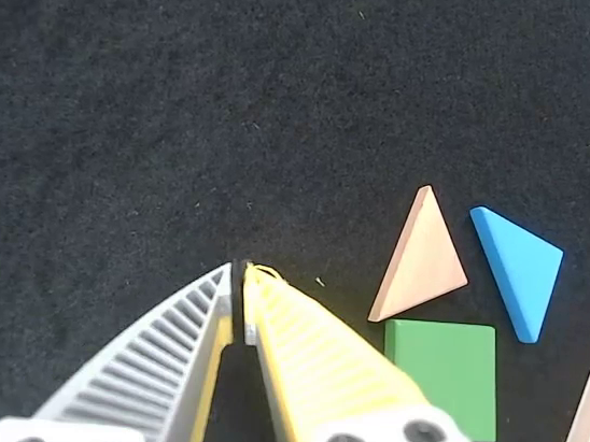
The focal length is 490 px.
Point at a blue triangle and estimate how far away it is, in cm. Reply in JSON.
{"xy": [519, 267], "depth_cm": 16.4}
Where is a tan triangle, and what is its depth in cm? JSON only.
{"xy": [421, 256], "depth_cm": 15.7}
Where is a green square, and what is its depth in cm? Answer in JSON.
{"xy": [443, 369], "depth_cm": 15.1}
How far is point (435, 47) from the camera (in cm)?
18.1
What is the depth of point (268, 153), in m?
0.162
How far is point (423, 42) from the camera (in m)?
0.180
